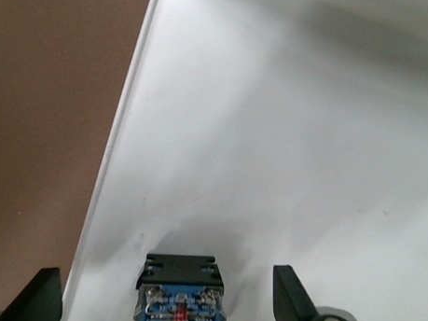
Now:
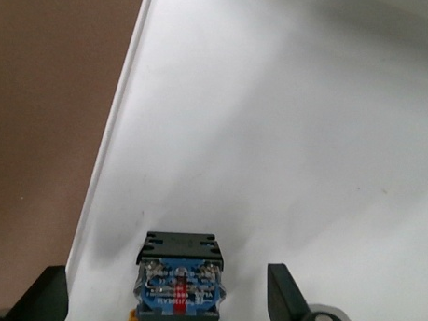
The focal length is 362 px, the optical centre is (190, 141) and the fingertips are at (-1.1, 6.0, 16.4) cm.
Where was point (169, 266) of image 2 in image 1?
[170, 293]
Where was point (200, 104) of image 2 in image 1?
[198, 125]
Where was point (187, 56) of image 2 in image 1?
[186, 77]
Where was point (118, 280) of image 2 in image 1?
[118, 302]
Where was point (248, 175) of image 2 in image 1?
[248, 196]
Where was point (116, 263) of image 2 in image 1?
[115, 285]
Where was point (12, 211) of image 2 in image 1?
[9, 226]
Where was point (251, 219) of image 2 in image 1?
[252, 236]
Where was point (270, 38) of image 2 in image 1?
[265, 55]
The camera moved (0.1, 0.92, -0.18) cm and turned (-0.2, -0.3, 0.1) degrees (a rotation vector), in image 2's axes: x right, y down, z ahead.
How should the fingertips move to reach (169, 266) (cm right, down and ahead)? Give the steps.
Match in image 1: (170, 293)
Lens distortion: small
With the camera's turn undone = (170, 293) rotated by (0.2, 0.3, -0.1) degrees = (172, 292)
Shift in y = 292 - 266 = 26 px
Pixels from centre = 292 - 141 = 151 px
Depth = (focal length × move down - pixels from centre × move ahead) / shift = (362 × 0.92 - 151 × (-0.18)) / 26 = (333.04 - (-27.18)) / 26 = 360.22 / 26 = 13.9 cm
Right of the camera = (x - centre x) × depth / focal length = (169 - 190) × 13.9 / 362 = -0.8 cm
Down from the camera = (y - centre y) × depth / focal length = (266 - 141) × 13.9 / 362 = 4.8 cm
From the fingertips = (right, down, depth) - fingertips = (-0.8, 4.8, 13.9) - (-1.1, 6.0, 16.4) = (0.3, -1.2, -2.5) cm
Would the fingertips close on that exact spot? maybe
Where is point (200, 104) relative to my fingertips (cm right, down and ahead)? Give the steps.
Match in image 1: (198, 125)
Lens distortion: small
With the camera's turn undone = (198, 125) rotated by (0.2, 0.3, -0.1) degrees = (200, 124)
Shift in y = 124 - 104 = 20 px
Pixels from centre = 124 - 141 = -17 px
Depth = (focal length × move down - pixels from centre × move ahead) / shift = (362 × 0.92 - (-17) × (-0.18)) / 20 = (333.04 - 3.06) / 20 = 329.98 / 20 = 16.5 cm
Right of the camera = (x - centre x) × depth / focal length = (200 - 190) × 16.5 / 362 = 0.5 cm
Down from the camera = (y - centre y) × depth / focal length = (104 - 141) × 16.5 / 362 = -1.7 cm
From the fingertips = (right, down, depth) - fingertips = (0.5, -1.7, 16.5) - (-1.1, 6.0, 16.4) = (1.6, -7.7, 0.1) cm
Would the fingertips close on that exact spot? no
